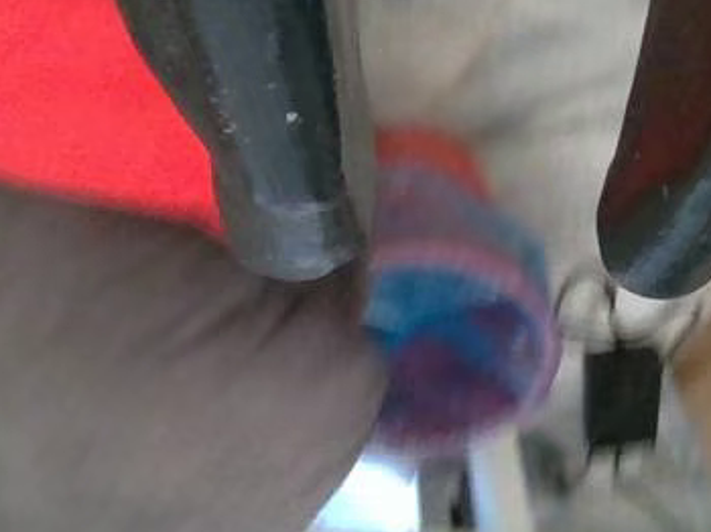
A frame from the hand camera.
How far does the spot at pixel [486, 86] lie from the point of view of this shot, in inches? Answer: ~33.0 in
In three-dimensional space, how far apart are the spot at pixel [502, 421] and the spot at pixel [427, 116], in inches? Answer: ~13.1 in
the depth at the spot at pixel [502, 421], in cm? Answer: ~77.8 cm
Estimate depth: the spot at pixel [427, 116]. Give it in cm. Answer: ~86.5 cm
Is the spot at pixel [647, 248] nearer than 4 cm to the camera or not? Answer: No
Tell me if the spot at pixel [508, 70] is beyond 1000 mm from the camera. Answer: No
